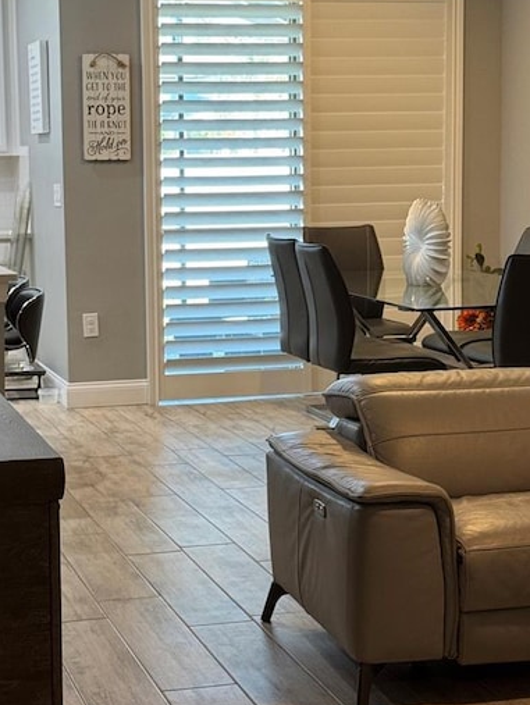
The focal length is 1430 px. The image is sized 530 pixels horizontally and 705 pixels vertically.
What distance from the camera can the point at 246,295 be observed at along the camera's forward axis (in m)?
7.82

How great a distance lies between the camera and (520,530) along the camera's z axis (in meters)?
3.51

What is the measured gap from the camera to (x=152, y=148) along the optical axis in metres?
7.56

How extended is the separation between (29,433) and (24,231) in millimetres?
6130

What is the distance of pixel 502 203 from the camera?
8.13m

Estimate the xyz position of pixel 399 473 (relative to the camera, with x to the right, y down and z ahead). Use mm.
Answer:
(334, 300, 3548)

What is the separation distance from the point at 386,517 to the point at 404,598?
0.67 feet

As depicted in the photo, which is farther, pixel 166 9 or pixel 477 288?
pixel 166 9

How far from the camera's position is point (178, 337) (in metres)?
7.72

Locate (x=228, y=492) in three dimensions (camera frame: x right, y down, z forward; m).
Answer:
(-0.15, 0.57, 5.78)

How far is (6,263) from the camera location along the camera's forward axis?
898 centimetres

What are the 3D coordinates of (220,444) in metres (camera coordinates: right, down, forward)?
(-0.21, 0.43, 6.74)

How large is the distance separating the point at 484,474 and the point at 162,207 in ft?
13.4

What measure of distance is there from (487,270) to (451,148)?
5.11ft

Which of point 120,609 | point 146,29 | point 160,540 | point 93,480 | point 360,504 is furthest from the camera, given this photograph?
point 146,29

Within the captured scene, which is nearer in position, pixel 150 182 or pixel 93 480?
pixel 93 480

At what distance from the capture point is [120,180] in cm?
754

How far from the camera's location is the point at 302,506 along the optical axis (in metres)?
3.74

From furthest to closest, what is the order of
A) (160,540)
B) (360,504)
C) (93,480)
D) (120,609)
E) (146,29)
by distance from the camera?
1. (146,29)
2. (93,480)
3. (160,540)
4. (120,609)
5. (360,504)

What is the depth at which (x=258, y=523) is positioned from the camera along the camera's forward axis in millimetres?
5308

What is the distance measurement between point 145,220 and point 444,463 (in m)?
4.06

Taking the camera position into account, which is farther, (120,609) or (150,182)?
(150,182)

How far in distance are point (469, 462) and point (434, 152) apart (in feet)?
14.6
